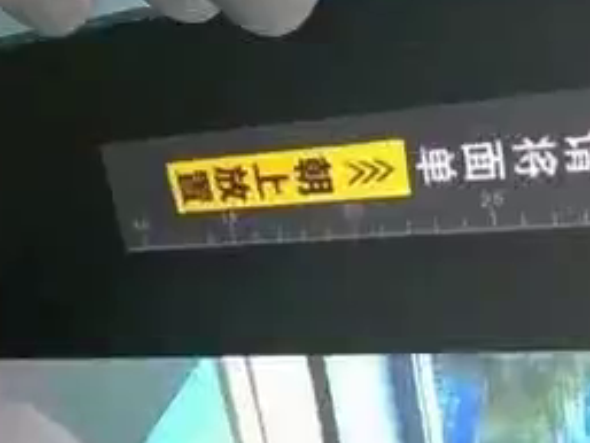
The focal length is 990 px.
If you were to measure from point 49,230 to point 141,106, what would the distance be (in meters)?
0.07

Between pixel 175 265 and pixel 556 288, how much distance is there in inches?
5.64

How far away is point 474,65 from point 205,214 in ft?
0.38

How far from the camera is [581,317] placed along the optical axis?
37.2 centimetres

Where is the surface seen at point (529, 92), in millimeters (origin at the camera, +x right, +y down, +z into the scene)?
(73, -41, 347)

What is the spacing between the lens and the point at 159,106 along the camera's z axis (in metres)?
0.38

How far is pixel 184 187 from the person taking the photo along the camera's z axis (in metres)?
0.39

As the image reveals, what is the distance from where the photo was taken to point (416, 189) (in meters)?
0.37

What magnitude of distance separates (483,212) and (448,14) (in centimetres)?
7.0

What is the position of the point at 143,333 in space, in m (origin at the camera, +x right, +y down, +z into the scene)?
(-0.066, 0.049, 0.425)

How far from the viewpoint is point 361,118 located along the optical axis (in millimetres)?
364

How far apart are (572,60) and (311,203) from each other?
101 millimetres

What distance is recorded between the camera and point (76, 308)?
0.43 metres

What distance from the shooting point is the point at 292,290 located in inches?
15.70

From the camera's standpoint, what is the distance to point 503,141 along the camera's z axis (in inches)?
13.98

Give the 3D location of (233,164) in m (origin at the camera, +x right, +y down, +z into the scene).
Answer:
(-0.025, -0.022, 0.384)

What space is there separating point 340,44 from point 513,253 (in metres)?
0.10

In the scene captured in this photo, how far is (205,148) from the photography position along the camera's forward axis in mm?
384
